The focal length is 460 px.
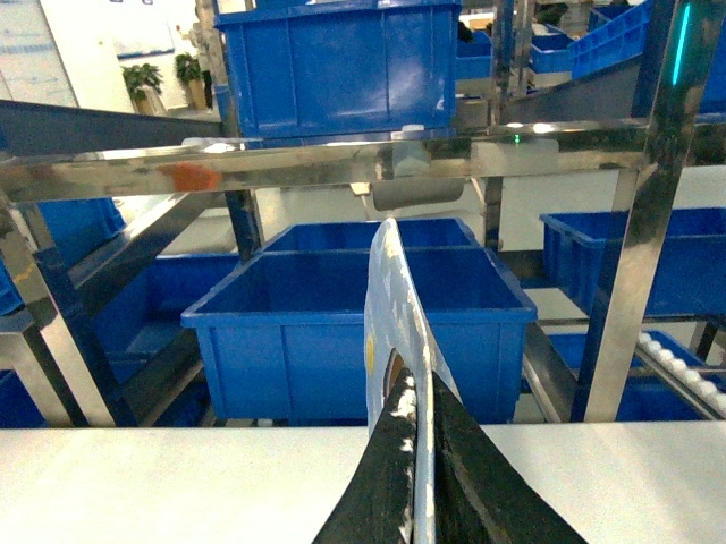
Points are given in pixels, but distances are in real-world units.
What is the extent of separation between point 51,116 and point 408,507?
0.689 metres

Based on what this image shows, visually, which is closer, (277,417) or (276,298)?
(277,417)

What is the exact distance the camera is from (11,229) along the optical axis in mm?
470

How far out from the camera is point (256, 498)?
497 millimetres

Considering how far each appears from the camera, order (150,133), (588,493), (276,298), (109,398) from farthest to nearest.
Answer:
1. (276,298)
2. (150,133)
3. (109,398)
4. (588,493)

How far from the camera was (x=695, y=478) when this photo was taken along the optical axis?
474 millimetres

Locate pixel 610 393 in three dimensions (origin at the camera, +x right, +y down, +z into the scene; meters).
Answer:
(0.275, 0.132, 0.528)

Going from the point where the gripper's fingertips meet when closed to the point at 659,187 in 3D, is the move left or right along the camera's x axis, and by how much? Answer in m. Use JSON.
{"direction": "right", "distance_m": 0.241}

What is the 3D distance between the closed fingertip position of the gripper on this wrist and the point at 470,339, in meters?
0.509

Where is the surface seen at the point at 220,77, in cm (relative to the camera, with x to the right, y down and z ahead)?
(-34.5, -45.7, 101.9)

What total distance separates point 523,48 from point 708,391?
0.699 m

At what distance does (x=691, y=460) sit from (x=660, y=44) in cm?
42.3

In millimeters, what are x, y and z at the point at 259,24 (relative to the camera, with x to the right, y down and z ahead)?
(-161, -359, 634)

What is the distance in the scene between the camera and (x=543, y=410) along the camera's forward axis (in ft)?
2.359

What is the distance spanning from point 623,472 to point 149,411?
2.198 feet

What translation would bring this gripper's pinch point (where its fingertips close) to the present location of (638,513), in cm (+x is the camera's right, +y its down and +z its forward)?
(25.2, 20.9, 34.8)

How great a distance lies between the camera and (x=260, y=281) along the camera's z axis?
0.890 m

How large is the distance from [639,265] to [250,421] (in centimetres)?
54.2

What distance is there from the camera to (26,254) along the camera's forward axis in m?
0.483

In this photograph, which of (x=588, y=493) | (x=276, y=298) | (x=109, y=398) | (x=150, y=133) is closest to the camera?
(x=588, y=493)

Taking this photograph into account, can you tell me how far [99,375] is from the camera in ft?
1.896

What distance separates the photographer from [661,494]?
1.518 feet

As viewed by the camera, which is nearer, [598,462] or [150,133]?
[598,462]

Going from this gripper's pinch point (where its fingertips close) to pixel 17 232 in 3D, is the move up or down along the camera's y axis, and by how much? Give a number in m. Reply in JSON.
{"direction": "up", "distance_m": 0.072}

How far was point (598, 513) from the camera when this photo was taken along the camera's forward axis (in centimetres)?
45.1

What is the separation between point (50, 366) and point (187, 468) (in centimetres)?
22.3

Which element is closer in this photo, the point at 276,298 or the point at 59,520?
the point at 59,520
